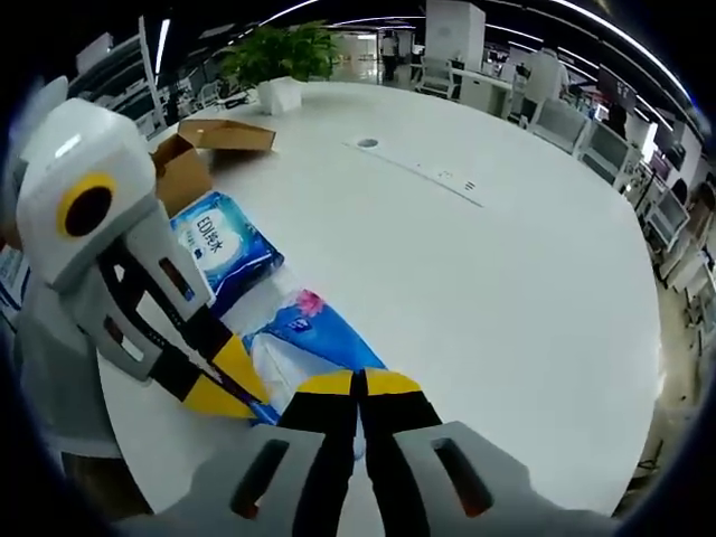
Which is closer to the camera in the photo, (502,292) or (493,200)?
(502,292)

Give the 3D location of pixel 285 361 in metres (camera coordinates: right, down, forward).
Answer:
(-0.047, 0.062, 0.135)

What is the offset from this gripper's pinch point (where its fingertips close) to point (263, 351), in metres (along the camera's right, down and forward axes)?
(-0.074, 0.002, 0.009)

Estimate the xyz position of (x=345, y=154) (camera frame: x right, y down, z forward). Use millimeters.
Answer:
(-26, -194, 387)

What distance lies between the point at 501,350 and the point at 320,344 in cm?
15.8

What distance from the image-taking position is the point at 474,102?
2140 millimetres

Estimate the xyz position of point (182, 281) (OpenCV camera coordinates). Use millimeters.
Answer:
(-90, 9, 96)

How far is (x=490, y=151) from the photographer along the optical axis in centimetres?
41.1

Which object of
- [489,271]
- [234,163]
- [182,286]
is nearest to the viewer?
[182,286]

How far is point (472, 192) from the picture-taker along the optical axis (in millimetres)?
311

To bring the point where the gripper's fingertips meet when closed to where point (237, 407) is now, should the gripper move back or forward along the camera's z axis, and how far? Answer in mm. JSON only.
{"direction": "back", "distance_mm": 31}

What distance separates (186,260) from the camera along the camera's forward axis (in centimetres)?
9.8

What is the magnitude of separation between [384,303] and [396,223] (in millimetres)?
107

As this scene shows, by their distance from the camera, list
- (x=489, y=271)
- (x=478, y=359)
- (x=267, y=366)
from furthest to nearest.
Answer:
(x=489, y=271)
(x=478, y=359)
(x=267, y=366)

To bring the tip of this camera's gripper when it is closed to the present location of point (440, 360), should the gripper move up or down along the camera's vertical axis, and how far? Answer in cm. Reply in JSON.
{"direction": "down", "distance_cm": 2.4}

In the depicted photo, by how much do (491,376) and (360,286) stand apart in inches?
5.77

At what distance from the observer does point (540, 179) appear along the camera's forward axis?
1.157 feet

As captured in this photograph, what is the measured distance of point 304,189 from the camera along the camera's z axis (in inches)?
12.78

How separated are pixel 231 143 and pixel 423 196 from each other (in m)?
0.334

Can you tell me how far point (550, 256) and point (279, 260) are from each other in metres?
0.329

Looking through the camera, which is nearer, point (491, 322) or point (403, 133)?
point (491, 322)

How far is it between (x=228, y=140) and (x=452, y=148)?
0.422 metres

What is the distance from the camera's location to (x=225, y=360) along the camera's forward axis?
0.100 meters

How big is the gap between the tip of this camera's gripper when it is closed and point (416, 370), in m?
0.063

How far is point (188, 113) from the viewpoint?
349.0 centimetres

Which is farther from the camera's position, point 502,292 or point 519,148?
point 519,148

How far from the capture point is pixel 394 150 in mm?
395
